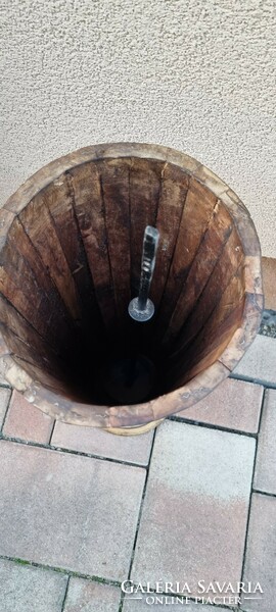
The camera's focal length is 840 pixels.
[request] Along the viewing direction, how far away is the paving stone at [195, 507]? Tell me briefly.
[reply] Around 1.31 m.
